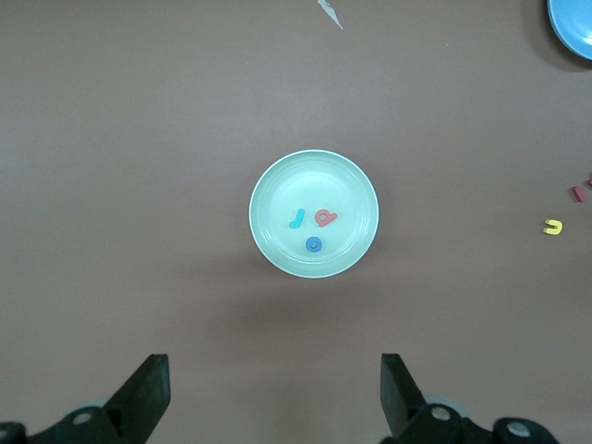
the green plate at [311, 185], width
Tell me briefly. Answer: 196 millimeters or so.
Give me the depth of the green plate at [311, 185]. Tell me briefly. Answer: 559 millimeters, roughly.
